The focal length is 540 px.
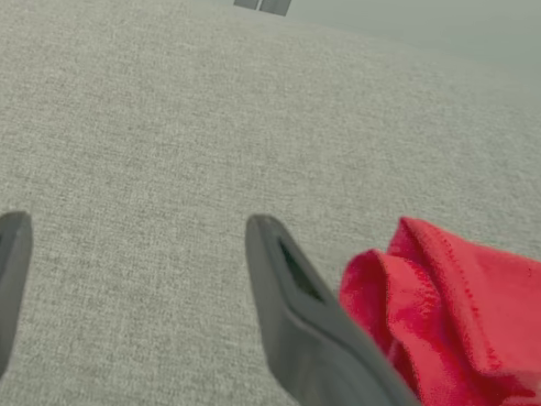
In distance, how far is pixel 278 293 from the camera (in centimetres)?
8.8

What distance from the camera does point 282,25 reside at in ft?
1.300

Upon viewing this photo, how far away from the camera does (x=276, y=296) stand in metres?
0.089

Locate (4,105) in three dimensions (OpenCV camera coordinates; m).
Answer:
(-0.121, -0.046, 0.227)

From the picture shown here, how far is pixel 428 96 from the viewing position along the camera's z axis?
14.24 inches

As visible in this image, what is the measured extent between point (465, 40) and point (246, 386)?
755 mm

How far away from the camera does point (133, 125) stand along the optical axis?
24.5 centimetres

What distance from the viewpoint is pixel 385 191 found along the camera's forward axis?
0.268 metres

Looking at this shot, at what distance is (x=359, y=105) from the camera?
12.76 inches

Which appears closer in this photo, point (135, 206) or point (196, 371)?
point (196, 371)

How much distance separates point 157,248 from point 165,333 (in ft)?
0.118

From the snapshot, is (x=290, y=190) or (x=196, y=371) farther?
(x=290, y=190)

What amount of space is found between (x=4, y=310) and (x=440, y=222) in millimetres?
218

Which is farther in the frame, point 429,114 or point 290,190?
point 429,114

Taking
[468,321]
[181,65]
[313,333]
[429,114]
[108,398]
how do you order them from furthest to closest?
[429,114] > [181,65] > [468,321] > [108,398] > [313,333]

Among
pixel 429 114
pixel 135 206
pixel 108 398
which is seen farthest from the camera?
pixel 429 114

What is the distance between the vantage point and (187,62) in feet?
1.004

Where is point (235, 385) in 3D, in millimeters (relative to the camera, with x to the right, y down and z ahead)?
(-11, 58, 172)

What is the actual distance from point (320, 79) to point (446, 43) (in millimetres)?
546

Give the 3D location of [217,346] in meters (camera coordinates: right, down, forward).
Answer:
(-0.017, 0.047, 0.179)

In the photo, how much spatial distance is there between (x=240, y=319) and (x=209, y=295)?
1.3cm

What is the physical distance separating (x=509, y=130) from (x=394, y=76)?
0.073 meters

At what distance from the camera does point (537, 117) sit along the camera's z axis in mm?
391
